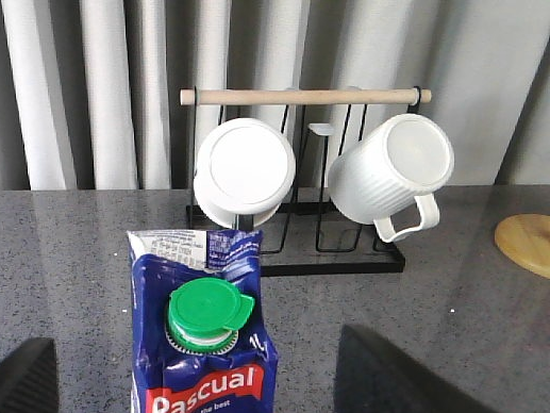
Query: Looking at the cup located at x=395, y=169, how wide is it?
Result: about 11.3cm
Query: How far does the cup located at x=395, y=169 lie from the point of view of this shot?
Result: about 45.8cm
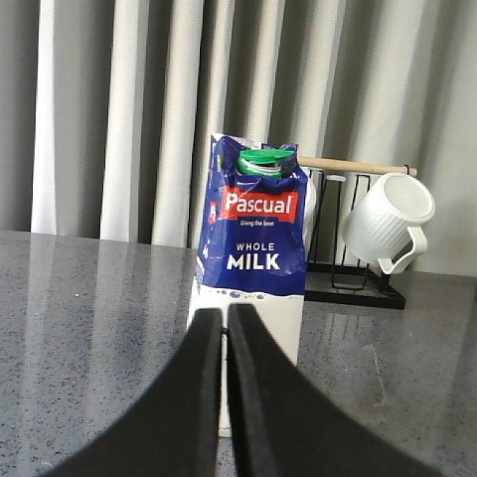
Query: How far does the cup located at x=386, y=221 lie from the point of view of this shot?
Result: about 57.4cm
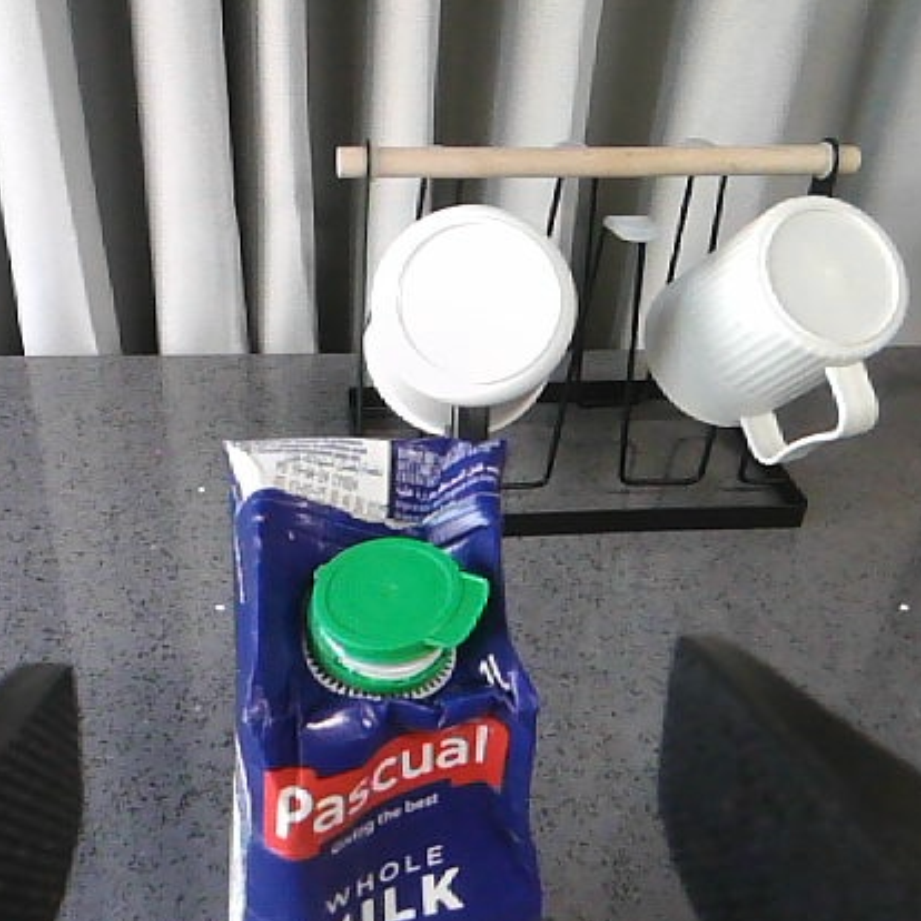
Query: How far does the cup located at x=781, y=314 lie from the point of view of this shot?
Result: about 45.8cm
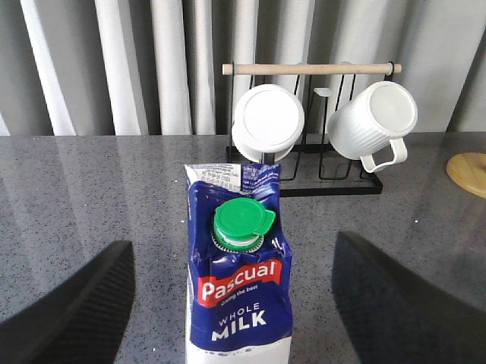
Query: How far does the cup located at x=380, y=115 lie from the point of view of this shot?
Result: about 46.5cm
